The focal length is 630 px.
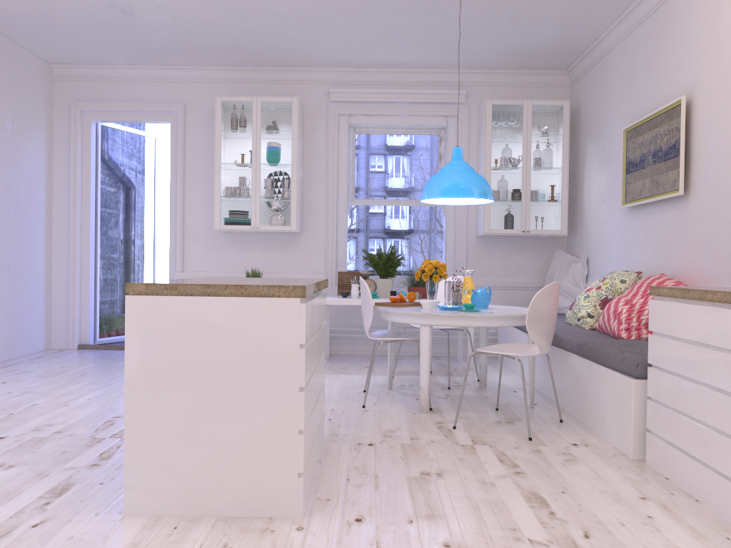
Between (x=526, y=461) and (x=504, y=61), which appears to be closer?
(x=526, y=461)

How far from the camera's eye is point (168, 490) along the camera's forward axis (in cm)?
229

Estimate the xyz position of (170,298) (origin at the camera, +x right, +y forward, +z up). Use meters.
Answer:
(-0.70, 2.29, -0.09)

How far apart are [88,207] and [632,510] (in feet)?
19.6

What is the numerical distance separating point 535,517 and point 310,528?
826 mm

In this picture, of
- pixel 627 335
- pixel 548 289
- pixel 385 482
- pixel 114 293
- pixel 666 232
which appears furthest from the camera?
pixel 114 293

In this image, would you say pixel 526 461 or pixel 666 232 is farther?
pixel 666 232

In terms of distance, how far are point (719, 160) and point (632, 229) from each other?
126 centimetres

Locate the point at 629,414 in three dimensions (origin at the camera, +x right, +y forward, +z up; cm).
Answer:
(129, 309, -69)

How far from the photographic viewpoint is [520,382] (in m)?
5.05

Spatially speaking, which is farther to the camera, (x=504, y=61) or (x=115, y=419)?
(x=504, y=61)

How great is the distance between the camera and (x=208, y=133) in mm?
6543

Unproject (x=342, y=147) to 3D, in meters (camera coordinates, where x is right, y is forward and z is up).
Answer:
(-0.24, 6.56, 1.31)

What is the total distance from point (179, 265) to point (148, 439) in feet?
14.6

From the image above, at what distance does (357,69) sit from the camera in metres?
6.45

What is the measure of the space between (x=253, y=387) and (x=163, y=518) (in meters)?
0.57

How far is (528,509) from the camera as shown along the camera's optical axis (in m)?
2.41

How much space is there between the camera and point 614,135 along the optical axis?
5292 millimetres

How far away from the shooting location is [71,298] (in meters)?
6.54

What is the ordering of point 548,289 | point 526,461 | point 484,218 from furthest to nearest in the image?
point 484,218 → point 548,289 → point 526,461

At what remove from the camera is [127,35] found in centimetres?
562

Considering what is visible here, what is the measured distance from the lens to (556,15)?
16.5ft

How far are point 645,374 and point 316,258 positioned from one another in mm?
4009
